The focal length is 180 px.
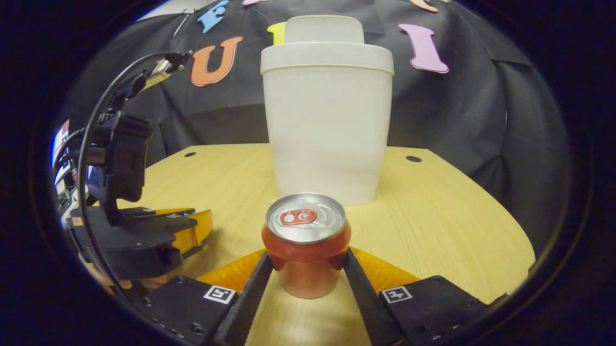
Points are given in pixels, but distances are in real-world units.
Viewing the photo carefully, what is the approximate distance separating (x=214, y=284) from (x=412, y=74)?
752 mm

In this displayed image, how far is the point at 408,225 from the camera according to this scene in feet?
0.72

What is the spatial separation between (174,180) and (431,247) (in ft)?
1.96

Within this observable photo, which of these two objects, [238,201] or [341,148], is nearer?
[341,148]

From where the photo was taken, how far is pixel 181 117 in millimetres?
702

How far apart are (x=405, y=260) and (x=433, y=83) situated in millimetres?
674

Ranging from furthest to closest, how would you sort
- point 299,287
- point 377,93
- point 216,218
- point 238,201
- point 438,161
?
point 438,161, point 238,201, point 216,218, point 377,93, point 299,287

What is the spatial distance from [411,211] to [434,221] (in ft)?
0.16

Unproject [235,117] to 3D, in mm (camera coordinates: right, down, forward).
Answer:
(-313, -274, 672)

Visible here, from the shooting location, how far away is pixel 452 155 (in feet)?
1.80

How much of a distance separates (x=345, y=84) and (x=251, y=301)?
0.875 feet

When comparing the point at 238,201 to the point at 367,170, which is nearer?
the point at 367,170

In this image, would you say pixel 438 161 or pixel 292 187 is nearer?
pixel 292 187

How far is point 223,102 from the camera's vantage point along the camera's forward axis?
648mm

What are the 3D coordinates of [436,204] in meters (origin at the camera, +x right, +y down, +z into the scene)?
(0.244, 0.066, 0.258)

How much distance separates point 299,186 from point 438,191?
0.30m

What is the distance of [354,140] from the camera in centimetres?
23.7

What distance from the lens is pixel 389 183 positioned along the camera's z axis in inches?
13.81

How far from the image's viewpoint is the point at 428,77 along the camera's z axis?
425 millimetres

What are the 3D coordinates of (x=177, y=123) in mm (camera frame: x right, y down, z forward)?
(-724, -316, 720)

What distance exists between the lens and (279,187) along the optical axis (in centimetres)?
30.0

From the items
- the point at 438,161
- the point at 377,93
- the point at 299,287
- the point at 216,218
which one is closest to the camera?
the point at 299,287

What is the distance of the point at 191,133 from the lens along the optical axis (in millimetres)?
741
